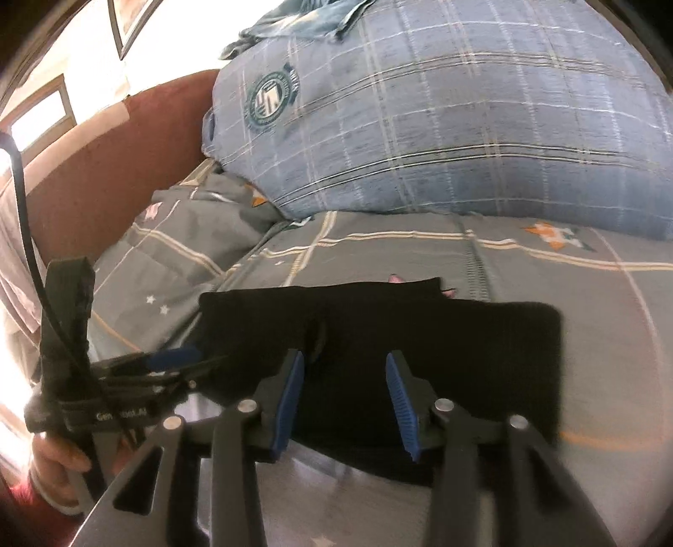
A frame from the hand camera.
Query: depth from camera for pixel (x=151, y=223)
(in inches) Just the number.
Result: 17.2
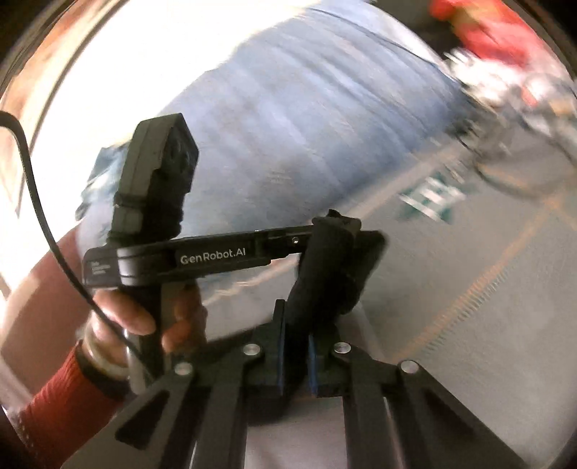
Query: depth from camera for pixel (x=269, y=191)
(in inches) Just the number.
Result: 16.7
